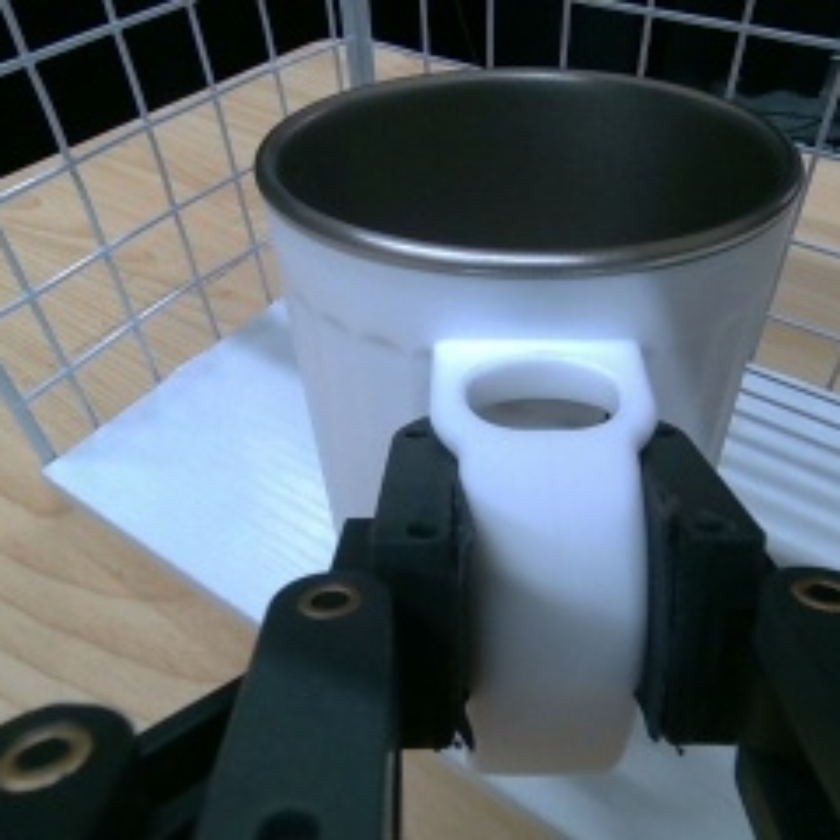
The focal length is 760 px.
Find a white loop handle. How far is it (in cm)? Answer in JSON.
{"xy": [579, 568], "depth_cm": 7.3}
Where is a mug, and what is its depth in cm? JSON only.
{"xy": [600, 306], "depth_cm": 8.1}
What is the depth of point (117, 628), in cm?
20.0
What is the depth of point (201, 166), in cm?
38.6
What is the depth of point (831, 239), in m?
0.323
